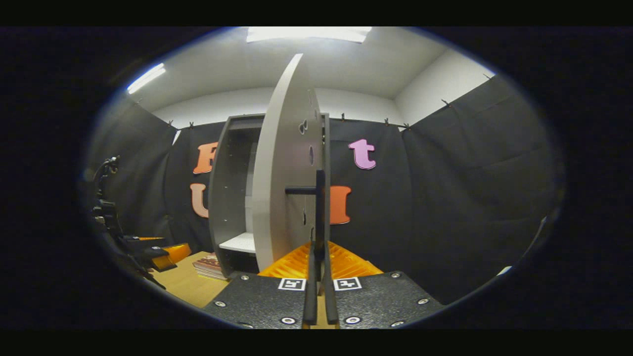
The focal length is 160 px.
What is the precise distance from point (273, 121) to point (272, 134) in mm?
15

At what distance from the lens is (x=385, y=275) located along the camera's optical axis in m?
0.063

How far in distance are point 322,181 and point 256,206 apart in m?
0.057

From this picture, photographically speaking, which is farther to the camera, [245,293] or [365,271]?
[365,271]

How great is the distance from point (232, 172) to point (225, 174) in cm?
4.9

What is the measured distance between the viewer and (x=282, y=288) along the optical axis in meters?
0.058

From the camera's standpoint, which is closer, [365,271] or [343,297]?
[343,297]

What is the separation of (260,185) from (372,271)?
0.099 metres

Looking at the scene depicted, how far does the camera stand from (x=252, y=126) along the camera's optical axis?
55.4 centimetres

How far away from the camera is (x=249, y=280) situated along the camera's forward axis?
61mm

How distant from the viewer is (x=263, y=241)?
102 mm

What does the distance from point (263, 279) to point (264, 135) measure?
0.375 feet

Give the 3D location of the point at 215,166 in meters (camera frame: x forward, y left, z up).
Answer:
(0.435, 0.330, 0.055)

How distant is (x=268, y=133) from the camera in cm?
11.8

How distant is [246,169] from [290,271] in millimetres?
692

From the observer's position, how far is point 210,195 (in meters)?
0.410

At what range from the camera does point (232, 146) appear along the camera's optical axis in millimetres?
540

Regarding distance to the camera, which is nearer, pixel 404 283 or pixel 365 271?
pixel 404 283

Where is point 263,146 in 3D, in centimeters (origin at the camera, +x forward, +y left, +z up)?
(11.5, 4.2, 3.1)

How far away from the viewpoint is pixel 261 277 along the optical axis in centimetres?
6.5

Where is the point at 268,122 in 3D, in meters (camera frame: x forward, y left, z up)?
(0.121, 0.041, 0.057)
